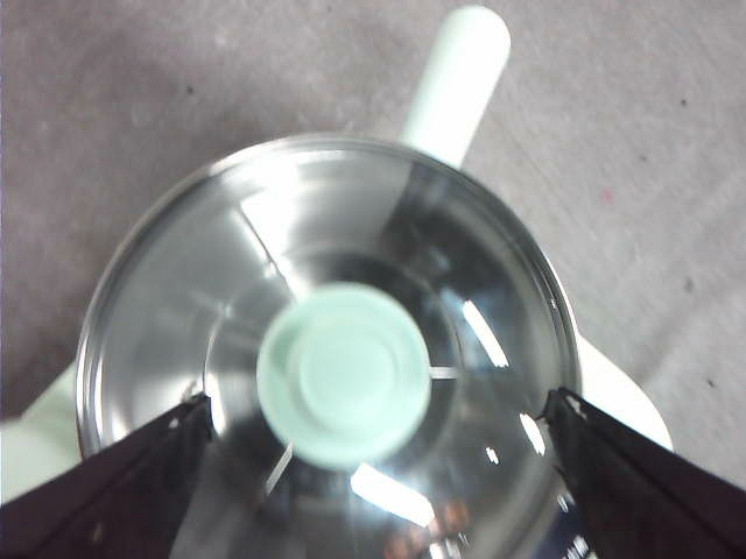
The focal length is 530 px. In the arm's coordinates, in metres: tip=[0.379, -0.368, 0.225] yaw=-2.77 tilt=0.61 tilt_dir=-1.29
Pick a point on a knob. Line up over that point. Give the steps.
Knob: pixel (343, 375)
Going straight down, the gripper lands at: (384, 407)
Offset right in the image ≈ -0.010 m
Offset up in the image ≈ 0.007 m
Image right, in the arm's axes = (cos(yaw), sin(yaw)) = (cos(-2.77), sin(-2.77)) = (-0.932, -0.363)
Image up, in the arm's axes = (-sin(yaw), cos(yaw)) = (0.363, -0.932)
Move = offset right × image right + offset up × image up = -0.010 × (-0.932, -0.363) + 0.007 × (0.363, -0.932) = (0.012, -0.003) m
Goal = tip + move = (0.379, -0.368) + (0.012, -0.003) = (0.391, -0.371) m
Distance to move = √(0.012² + (-0.003)²) = 0.012 m
Lined up to begin with (within 0.02 m)? 0.012 < 0.02, so yes
